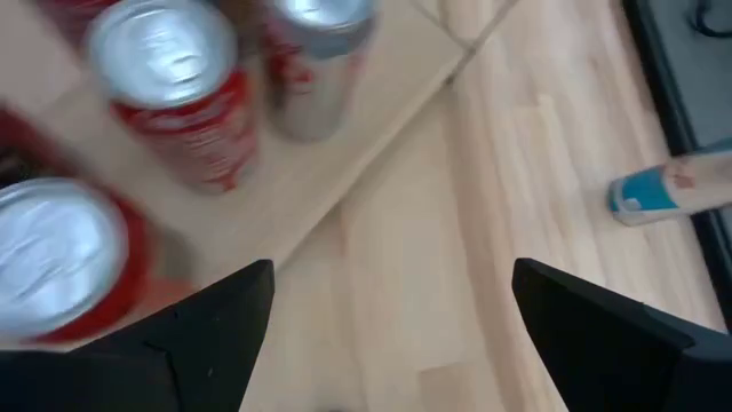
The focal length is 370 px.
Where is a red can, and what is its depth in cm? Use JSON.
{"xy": [164, 53], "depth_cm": 15.5}
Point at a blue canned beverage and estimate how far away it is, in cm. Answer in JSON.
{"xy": [682, 188], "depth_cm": 31.3}
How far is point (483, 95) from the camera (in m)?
0.39
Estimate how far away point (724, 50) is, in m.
0.47
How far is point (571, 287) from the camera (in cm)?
8.3
